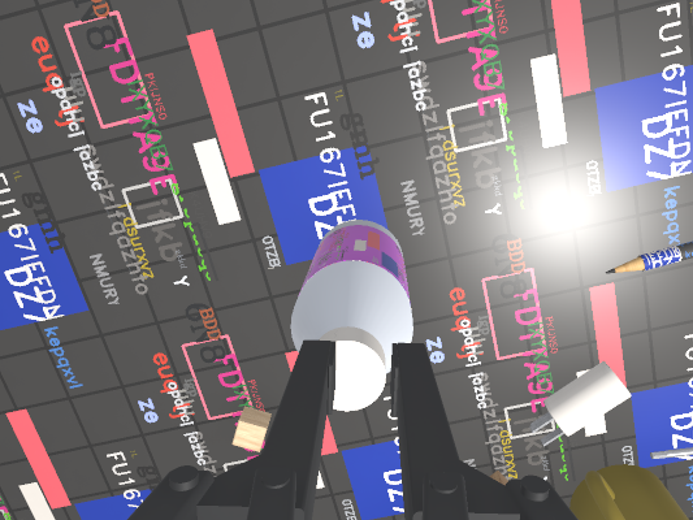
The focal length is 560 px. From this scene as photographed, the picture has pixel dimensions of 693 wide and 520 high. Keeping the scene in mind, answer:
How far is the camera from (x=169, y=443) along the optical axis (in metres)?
0.403

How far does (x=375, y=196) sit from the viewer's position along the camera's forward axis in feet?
1.130

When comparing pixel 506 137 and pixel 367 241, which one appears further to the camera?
pixel 506 137

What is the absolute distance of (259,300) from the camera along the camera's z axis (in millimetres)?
368

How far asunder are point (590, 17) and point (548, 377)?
225 millimetres

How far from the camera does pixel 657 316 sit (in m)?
0.356

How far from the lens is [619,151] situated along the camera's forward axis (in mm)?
328

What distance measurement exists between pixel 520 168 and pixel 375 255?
4.72 inches

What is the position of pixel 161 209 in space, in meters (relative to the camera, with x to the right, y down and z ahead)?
(-0.115, -0.031, 0.354)

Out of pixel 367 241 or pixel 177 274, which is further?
pixel 177 274

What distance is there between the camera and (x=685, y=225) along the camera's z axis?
13.32 inches

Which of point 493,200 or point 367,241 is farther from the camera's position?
point 493,200

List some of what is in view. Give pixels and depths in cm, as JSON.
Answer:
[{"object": "cube", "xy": [251, 429], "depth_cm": 37.3}, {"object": "bottle", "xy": [356, 307], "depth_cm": 23.3}, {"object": "charger", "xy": [581, 402], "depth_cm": 34.8}, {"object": "mug", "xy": [646, 519], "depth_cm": 33.8}]

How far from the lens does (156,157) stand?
0.345 m

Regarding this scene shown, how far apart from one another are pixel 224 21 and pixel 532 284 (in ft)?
0.798

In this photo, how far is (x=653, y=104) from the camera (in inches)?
12.59

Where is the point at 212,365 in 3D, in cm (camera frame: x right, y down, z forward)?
(-9.1, 7.2, 38.3)

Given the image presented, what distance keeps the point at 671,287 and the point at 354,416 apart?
22.6cm
